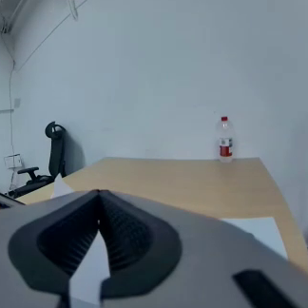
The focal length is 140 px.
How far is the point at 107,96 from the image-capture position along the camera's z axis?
92.5 cm

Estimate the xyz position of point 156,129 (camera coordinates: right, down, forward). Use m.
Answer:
(0.018, -0.147, 0.898)

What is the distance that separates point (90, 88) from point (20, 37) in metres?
1.889

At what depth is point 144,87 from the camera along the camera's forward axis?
2.712 feet

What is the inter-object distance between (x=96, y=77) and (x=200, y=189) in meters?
0.967

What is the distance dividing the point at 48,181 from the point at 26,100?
1.297m

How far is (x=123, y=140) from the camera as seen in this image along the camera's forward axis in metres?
1.009

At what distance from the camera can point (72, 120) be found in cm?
112.5

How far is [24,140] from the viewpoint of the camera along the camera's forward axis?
1672 mm

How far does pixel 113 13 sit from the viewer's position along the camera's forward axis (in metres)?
0.679

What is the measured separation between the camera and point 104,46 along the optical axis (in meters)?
0.794

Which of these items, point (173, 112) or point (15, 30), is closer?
point (173, 112)

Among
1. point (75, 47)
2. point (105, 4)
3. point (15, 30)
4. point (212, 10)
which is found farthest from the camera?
point (15, 30)

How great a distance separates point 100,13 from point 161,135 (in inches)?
40.11

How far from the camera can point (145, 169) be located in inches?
32.29

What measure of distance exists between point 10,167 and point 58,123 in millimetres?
1386

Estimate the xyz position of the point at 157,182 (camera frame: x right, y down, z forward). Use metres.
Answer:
(0.017, 0.126, 0.681)

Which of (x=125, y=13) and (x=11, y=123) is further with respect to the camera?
(x=11, y=123)

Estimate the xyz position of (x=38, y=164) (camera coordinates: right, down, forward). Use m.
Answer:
(-1.630, 0.250, 1.660)

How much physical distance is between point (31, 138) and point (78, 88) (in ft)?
4.342

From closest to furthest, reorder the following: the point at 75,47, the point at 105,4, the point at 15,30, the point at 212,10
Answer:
the point at 212,10 < the point at 105,4 < the point at 75,47 < the point at 15,30

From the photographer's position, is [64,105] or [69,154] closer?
[64,105]

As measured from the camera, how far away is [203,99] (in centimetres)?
75.4
